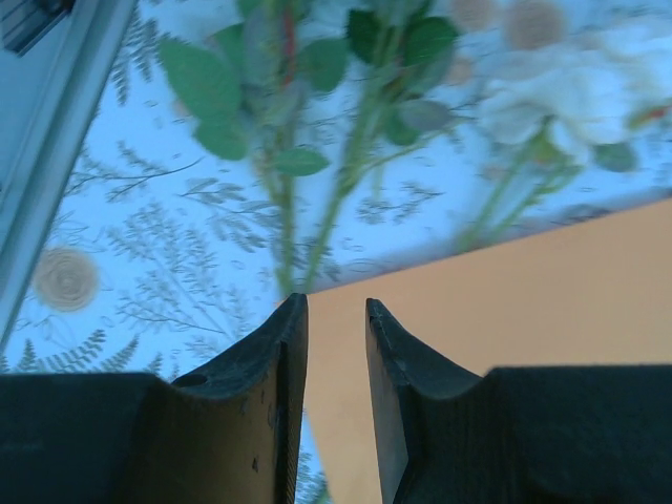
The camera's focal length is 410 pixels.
- Estimate the camera's range to the frame post @ <51, 158>.
- 25.4 centimetres
- Give me the depth of the surface at <170, 38>.
- 24.4 centimetres
- Estimate depth: the surface at <566, 290>.
- 26.9 centimetres
- Distance between the surface at <170, 38> and the frame post @ <51, 158> please
- 10.5 centimetres
- how far away is the surface at <610, 132> from the camera in this shot
- 24.7 centimetres
- how far apart the surface at <566, 290> and the surface at <137, 227>
- 27.8 centimetres
- Give the depth of the surface at <197, 167> relative to the camera.
- 25.2 centimetres
